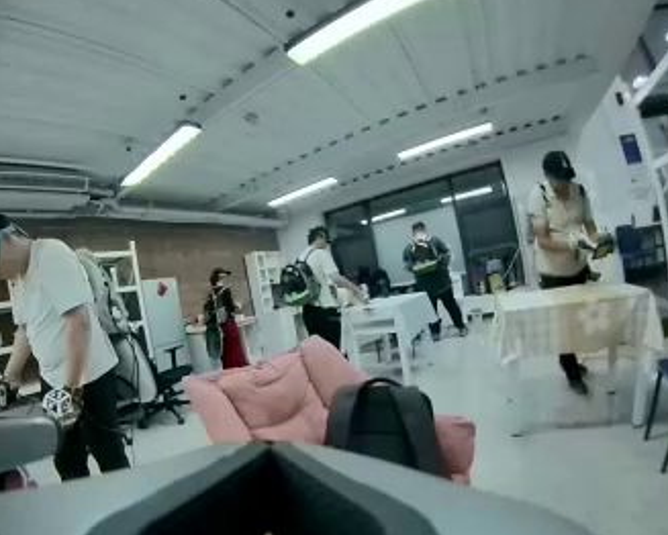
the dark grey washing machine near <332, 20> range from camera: No dark grey washing machine visible
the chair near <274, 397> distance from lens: 3.2 feet
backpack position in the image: <387, 427>
